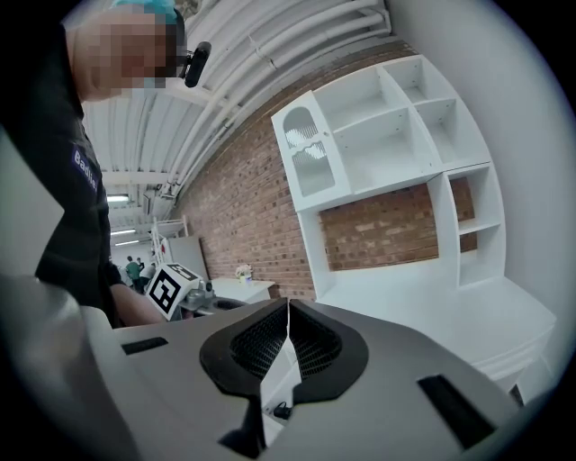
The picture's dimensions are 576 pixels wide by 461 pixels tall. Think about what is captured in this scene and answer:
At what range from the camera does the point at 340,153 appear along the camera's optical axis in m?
0.56

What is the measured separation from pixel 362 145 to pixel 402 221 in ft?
1.68

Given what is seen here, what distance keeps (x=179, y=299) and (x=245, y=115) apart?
1.78m

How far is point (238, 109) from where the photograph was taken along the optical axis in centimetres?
116.9

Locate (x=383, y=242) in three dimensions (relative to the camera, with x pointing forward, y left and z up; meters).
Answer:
(0.750, -0.590, -0.088)

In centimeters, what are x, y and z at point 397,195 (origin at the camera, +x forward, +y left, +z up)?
(67.5, -64.2, 19.5)

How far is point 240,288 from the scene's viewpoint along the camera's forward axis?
4.098ft

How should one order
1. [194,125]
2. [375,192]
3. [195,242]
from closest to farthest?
[375,192]
[194,125]
[195,242]

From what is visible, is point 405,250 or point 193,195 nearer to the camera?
point 405,250

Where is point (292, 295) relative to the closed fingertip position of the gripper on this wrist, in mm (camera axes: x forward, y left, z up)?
(1096, -41, -578)

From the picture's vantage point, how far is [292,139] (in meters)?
0.67

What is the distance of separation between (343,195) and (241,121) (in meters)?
1.55

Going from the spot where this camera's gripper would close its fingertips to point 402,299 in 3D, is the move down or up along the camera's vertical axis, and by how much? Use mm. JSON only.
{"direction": "down", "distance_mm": 259}

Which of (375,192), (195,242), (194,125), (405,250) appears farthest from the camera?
(195,242)

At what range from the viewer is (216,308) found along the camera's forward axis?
0.19 m

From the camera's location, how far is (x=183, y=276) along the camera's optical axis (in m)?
0.17

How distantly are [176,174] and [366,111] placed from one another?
8.970 ft

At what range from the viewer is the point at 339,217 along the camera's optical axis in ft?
2.91

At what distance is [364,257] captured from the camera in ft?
2.70

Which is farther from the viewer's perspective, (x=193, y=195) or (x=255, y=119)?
(x=193, y=195)

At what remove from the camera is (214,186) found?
1704mm

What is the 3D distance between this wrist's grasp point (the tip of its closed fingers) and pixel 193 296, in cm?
15.6

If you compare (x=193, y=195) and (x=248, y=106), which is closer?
(x=248, y=106)

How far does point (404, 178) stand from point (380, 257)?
1.729 ft

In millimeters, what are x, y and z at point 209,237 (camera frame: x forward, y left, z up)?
(1914, 1230, -132)

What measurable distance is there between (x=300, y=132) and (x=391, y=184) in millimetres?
523

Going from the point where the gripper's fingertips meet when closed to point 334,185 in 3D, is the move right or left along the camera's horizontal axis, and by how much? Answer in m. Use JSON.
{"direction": "right", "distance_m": 0.213}
